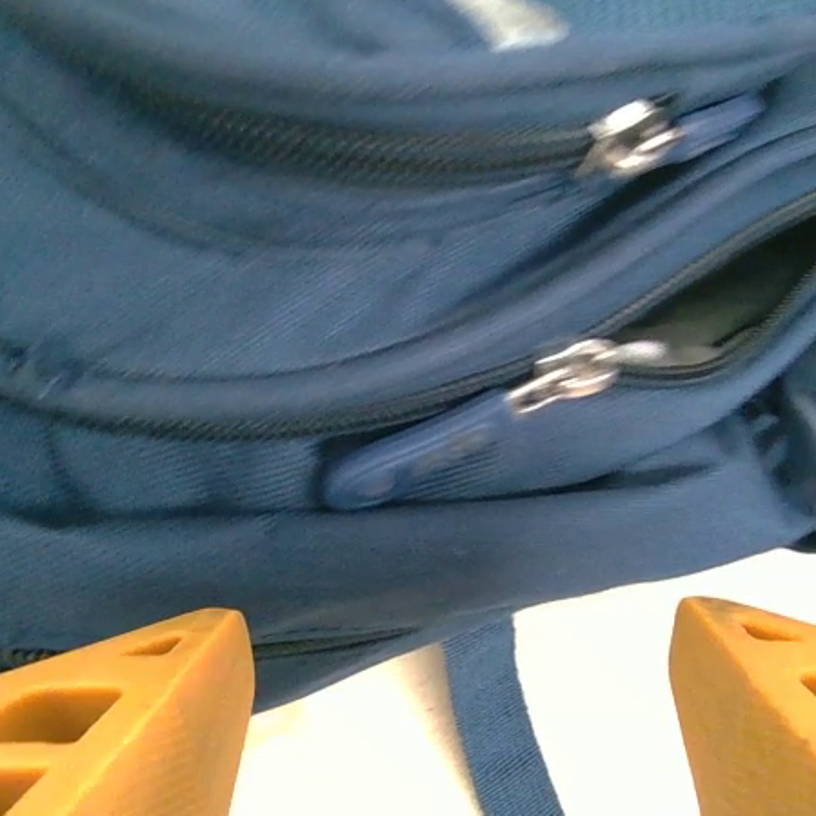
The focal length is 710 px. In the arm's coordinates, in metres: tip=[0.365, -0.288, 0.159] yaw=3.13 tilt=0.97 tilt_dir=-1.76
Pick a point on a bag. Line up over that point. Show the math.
Bag: pixel (380, 306)
Going straight down, the gripper lands at: (337, 700)
Gap right in the image ≈ -0.014 m, after correcting for the viewing angle (in raw pixels, the point is right of the landing spot)
Gap up in the image ≈ 0.047 m
Image right, in the arm's axes = (cos(yaw), sin(yaw)) = (cos(3.13), sin(3.13)) = (-1.000, 0.012)
Image up, in the arm's axes = (-sin(yaw), cos(yaw)) = (-0.012, -1.000)
Move = gap right * image right + gap up * image up = -0.014 * (-1.000, 0.012) + 0.047 * (-0.012, -1.000) = (0.013, -0.047) m
Target = tip + move = (0.365, -0.288) + (0.013, -0.047) = (0.378, -0.335) m
Length of the move = sqrt(0.013^2 + (-0.047)^2) = 0.049 m
Lined up before the move (within 0.02 m)? 0.049 >= 0.02, so no
